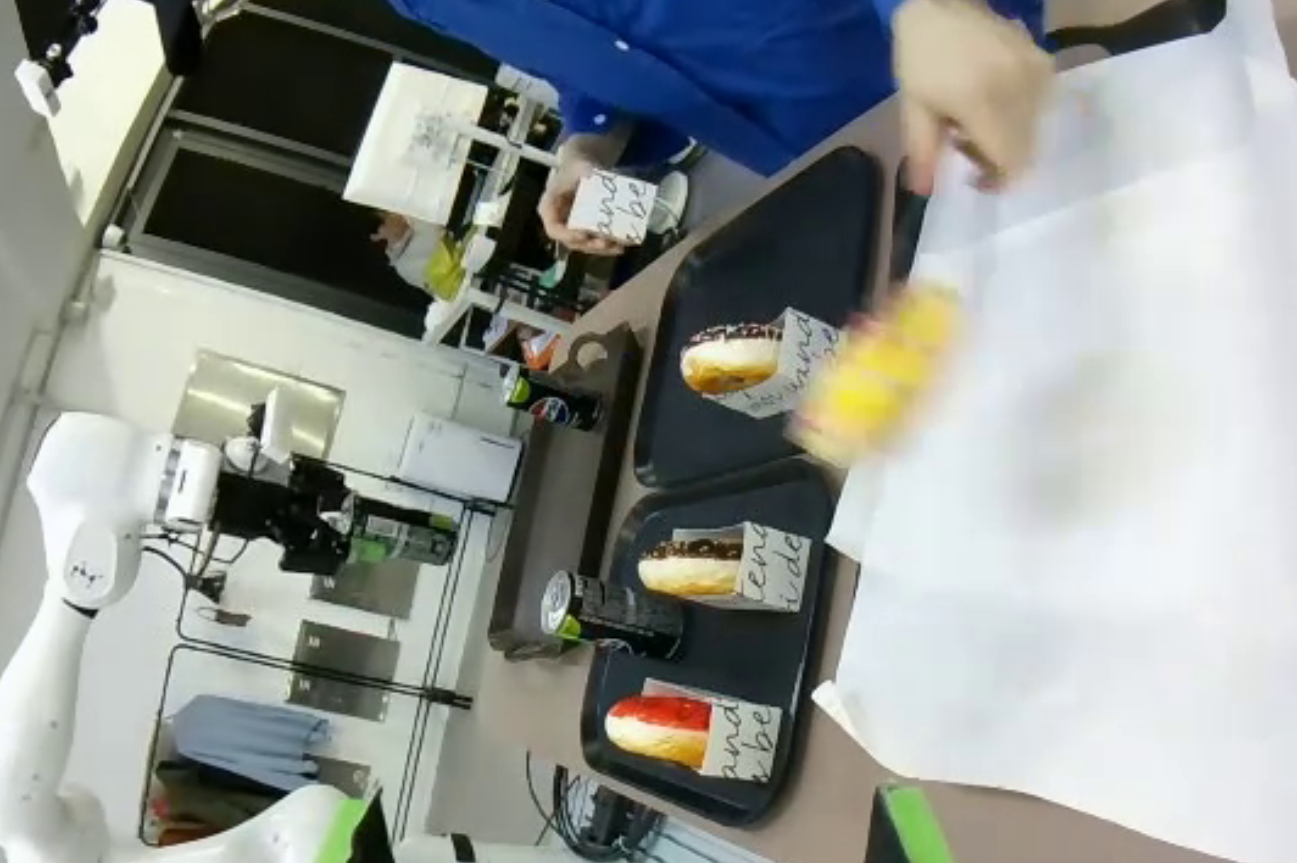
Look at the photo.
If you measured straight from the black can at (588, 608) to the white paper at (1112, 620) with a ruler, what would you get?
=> 0.413 metres
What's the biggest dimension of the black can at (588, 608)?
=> 0.120 metres
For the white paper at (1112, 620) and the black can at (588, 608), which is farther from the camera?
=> the black can
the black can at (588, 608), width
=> 0.048 metres
